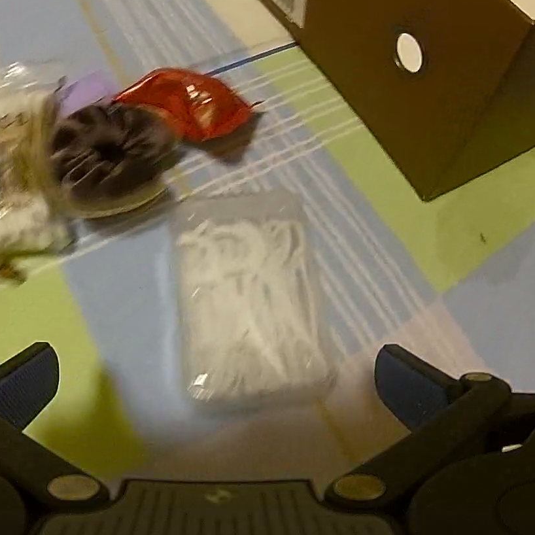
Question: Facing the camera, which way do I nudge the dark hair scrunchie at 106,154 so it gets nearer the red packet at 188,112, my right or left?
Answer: left

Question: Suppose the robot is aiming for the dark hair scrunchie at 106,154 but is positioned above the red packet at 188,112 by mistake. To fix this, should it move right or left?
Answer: left

